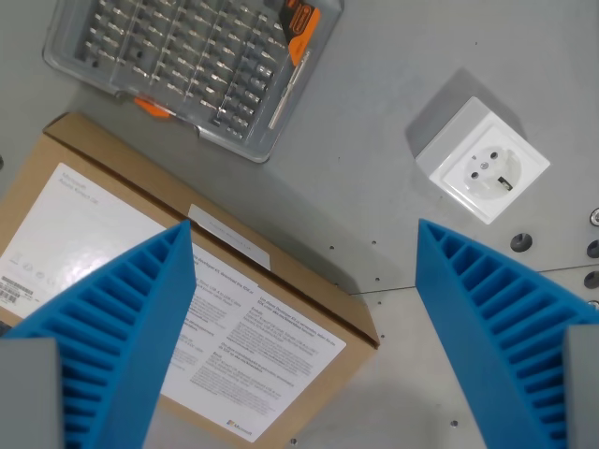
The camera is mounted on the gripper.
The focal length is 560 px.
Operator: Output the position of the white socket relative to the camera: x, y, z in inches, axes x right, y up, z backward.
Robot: (4.9, 2.0, -16.0)
